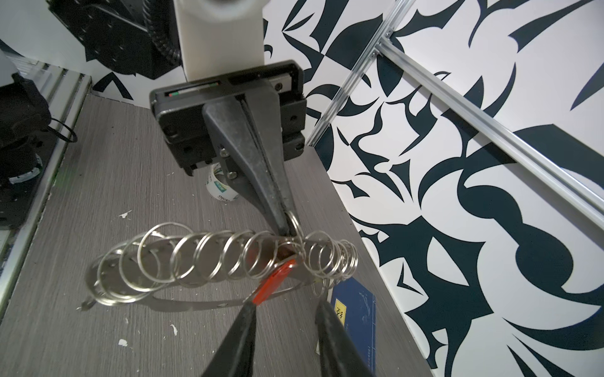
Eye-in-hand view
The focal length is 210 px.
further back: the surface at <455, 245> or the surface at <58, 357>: the surface at <455, 245>
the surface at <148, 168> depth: 0.457 m
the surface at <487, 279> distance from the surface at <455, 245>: 0.081 m
